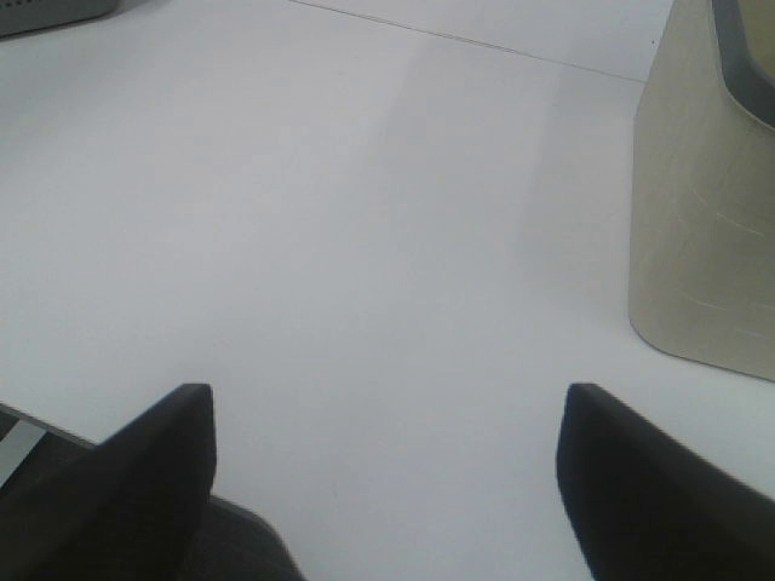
Prompt: Is the fingertip distance to the beige box @ column 709, row 206 shorter than 160 millimeters? Yes or no?
Response: no

